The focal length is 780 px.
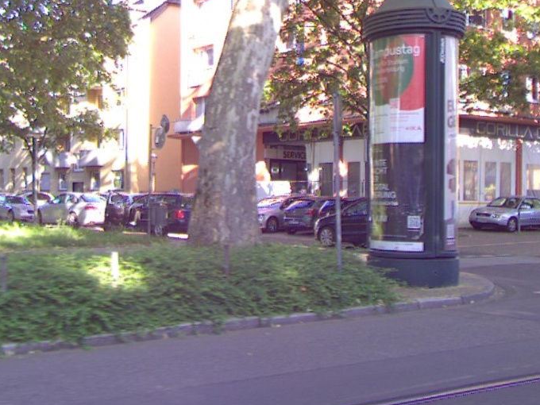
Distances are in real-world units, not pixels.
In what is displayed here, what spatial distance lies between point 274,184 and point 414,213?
22536 mm

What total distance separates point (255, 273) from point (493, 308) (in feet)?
10.6

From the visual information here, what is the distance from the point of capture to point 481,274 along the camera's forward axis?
1423cm

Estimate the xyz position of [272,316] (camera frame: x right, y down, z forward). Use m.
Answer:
(0.02, 1.35, 9.78)

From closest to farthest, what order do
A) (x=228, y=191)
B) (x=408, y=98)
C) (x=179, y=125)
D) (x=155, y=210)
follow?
1. (x=228, y=191)
2. (x=408, y=98)
3. (x=155, y=210)
4. (x=179, y=125)

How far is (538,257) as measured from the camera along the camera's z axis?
18.8 m

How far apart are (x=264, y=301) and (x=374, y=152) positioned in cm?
424

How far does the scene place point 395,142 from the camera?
512 inches

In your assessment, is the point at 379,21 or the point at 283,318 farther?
the point at 379,21

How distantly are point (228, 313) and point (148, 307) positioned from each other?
100 cm

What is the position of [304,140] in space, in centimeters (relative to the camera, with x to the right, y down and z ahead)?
(165, -295, 3891)

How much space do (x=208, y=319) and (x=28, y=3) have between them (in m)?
19.8

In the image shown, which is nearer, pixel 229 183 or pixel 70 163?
pixel 229 183

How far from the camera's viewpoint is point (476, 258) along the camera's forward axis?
18.3m

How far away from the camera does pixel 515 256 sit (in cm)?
1903

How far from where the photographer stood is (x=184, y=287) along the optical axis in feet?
31.3

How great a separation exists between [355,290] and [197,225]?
2.60m

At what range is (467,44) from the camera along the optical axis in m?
23.1

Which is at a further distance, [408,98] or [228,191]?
[408,98]

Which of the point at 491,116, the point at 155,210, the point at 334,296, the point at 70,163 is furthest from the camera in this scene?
the point at 70,163

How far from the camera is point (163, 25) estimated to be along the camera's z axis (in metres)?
53.2

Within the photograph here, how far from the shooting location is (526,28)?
122ft

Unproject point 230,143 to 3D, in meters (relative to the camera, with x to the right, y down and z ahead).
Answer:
(-0.63, -0.88, 12.12)
